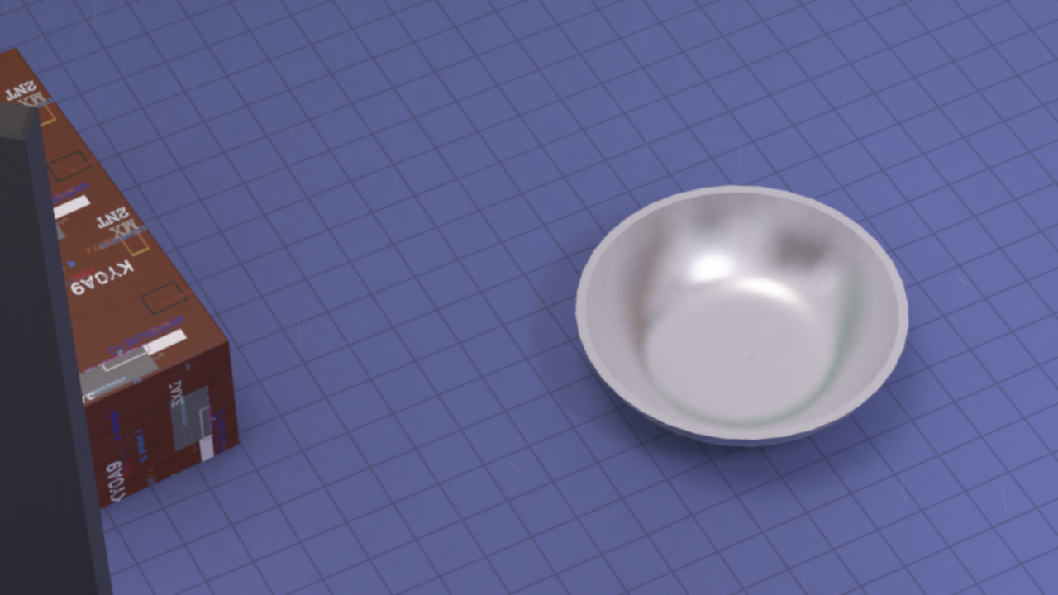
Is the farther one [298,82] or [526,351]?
[298,82]

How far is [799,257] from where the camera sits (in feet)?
3.954

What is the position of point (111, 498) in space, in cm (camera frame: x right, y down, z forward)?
(-13.0, 6.3, 115.6)

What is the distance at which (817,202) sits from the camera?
120.1cm

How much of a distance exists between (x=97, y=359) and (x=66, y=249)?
0.151ft

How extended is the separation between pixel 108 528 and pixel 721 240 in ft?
0.722

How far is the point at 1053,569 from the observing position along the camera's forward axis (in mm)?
1140

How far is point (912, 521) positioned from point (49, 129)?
11.88 inches

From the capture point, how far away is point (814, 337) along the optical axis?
3.923 ft

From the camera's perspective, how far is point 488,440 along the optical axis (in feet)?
3.853

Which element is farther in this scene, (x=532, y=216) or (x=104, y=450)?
(x=532, y=216)

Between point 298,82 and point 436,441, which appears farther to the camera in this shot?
point 298,82

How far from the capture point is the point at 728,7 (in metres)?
1.298

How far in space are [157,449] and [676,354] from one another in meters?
0.170

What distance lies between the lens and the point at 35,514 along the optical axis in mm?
723

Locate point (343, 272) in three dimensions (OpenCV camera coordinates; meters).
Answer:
(-0.061, -0.008, 1.220)

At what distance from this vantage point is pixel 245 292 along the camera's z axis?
1.215 meters

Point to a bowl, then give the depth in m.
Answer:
[741, 314], 1.202 m
